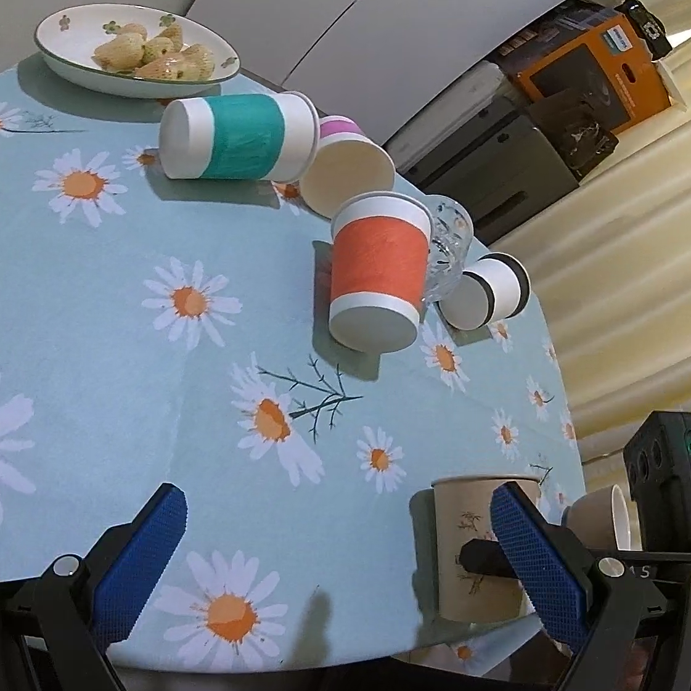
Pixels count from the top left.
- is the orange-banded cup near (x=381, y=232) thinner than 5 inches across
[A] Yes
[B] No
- A
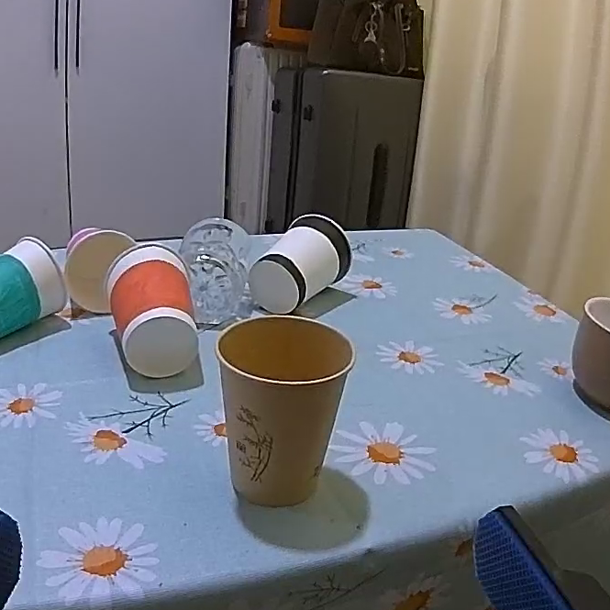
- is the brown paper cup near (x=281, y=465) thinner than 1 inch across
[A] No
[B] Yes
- A
